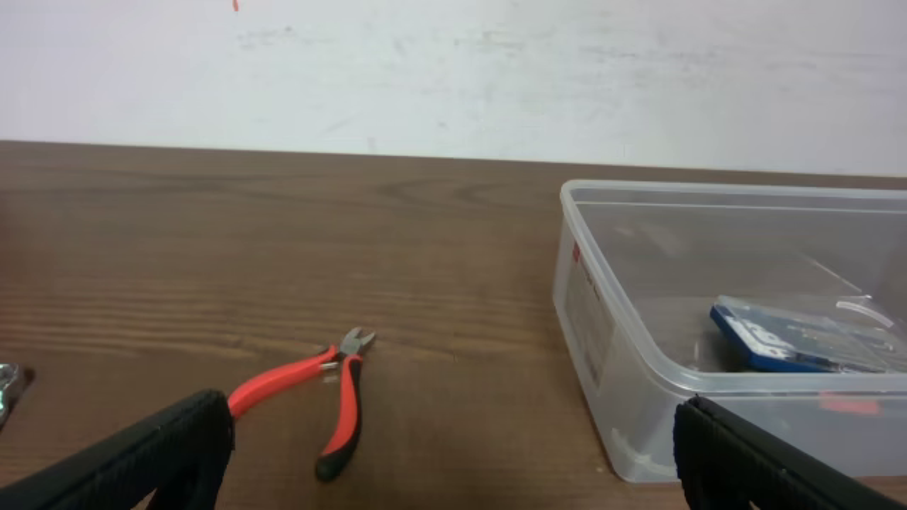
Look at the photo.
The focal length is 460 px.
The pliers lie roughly 221 millimetres from the fingertips.
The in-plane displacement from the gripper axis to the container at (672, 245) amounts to 171 millimetres to the right and 81 millimetres down.
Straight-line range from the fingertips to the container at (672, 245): 321 millimetres.
